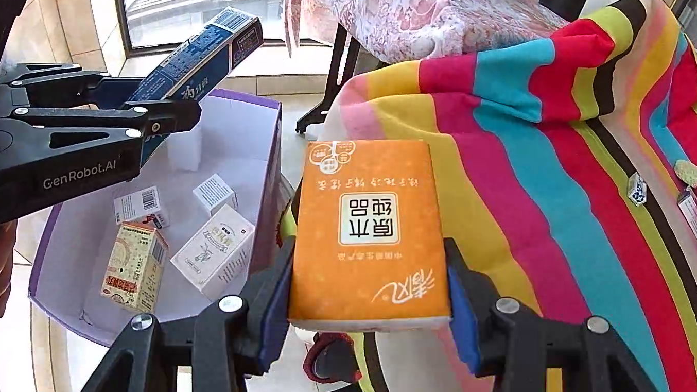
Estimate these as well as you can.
Is the width of the orange tissue pack above 3 centimetres? Write 1 for yes and 0 for no. Answer: 1
Between the white barcode box @ (140, 205) and the orange tissue pack, which is further from where the shot was taken? Answer: The white barcode box.
Measure the orange tissue pack @ (369, 257) to the white barcode box @ (140, 205), straight line. Measure in centimeters. Don't use digits. Answer: Thirty-five centimetres.
